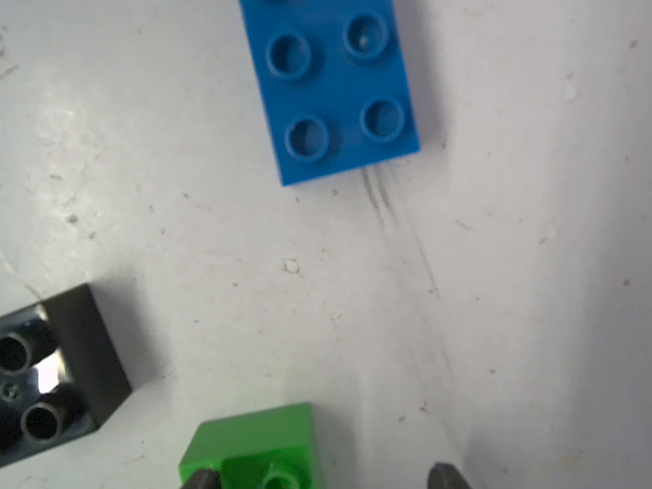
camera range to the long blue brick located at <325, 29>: 91 mm
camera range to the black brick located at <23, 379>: 98 mm
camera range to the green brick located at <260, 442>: 103 mm
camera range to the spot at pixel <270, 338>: 117 mm
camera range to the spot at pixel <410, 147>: 94 mm
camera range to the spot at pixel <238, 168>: 111 mm
